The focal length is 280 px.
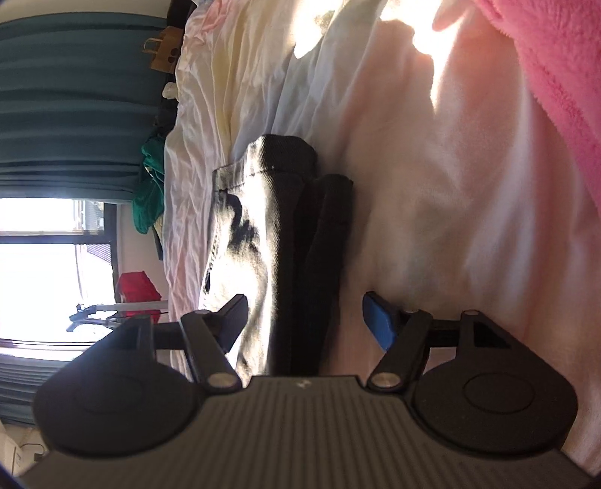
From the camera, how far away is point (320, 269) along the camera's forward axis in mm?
134

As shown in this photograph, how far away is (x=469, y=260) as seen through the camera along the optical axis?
0.101 metres

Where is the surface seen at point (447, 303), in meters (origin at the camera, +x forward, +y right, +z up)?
(0.108, 0.062, -0.030)

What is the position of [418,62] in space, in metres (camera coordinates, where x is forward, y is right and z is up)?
(0.115, 0.057, 0.087)

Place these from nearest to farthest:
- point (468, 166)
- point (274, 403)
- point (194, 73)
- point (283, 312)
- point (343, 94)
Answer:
point (274, 403), point (468, 166), point (283, 312), point (343, 94), point (194, 73)

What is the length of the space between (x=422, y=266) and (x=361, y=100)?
9.8cm

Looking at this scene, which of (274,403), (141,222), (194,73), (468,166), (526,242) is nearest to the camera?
(274,403)

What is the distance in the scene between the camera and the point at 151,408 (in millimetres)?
42

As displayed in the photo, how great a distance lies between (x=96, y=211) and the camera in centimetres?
150.9

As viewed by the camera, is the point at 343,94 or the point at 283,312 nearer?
the point at 283,312

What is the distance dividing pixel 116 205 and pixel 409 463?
1.960m

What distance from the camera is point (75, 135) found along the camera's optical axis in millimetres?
1188

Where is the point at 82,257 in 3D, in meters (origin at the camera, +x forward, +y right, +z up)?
(1.517, -1.585, -0.174)

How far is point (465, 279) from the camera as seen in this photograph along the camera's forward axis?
0.102 meters

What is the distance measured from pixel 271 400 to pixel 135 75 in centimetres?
197.8

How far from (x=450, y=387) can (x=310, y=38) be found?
0.847 ft

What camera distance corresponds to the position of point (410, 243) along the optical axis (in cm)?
12.6

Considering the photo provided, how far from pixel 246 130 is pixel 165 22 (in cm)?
189.3

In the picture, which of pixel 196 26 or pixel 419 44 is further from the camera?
pixel 196 26

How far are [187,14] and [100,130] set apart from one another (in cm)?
85.8

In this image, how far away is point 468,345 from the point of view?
66 millimetres

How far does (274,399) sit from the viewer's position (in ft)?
0.166
